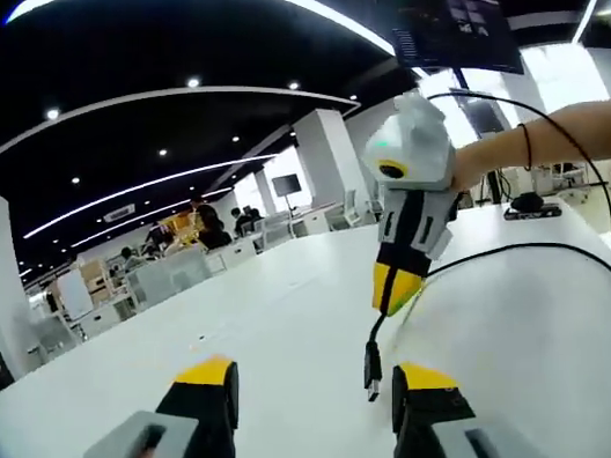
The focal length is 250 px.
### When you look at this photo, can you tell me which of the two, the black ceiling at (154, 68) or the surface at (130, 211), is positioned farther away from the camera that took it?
the surface at (130, 211)

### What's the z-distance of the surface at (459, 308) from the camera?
22.2 cm

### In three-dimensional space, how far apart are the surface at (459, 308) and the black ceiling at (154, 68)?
304.8 cm

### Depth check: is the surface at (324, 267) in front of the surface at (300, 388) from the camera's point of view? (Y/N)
N

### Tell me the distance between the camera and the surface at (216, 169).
545.0 cm

